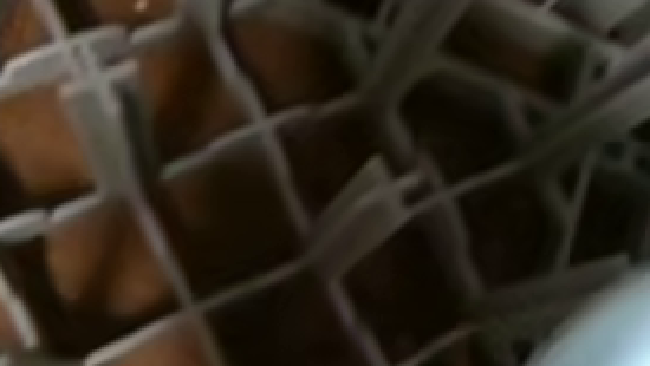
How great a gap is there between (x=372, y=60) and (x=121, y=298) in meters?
0.098

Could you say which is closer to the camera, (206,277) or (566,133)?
(206,277)

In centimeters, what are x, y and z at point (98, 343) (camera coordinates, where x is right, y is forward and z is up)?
(-5.7, 20.1, -4.1)

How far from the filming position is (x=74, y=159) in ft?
0.695

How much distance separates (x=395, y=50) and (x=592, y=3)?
0.062 m

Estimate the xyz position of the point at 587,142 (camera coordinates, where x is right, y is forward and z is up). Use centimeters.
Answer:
(8.1, 23.1, 1.2)

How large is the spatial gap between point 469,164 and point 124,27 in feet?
0.340

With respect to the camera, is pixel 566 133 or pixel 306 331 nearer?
pixel 306 331

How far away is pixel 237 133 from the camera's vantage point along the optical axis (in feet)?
0.711

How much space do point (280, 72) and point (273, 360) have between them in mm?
83

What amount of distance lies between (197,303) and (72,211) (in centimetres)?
3.9

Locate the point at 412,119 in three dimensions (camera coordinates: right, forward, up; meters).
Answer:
(0.027, 0.232, 0.019)

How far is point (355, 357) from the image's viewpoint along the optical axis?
20.9 centimetres

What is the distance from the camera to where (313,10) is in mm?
231

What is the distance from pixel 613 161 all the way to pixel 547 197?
0.027 metres

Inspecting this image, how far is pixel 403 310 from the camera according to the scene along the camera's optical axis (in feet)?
0.707

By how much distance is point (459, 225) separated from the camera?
222 millimetres

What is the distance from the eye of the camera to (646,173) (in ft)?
0.781

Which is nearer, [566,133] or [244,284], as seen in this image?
[244,284]

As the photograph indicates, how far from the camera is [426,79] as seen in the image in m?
0.236

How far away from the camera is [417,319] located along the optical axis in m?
0.215
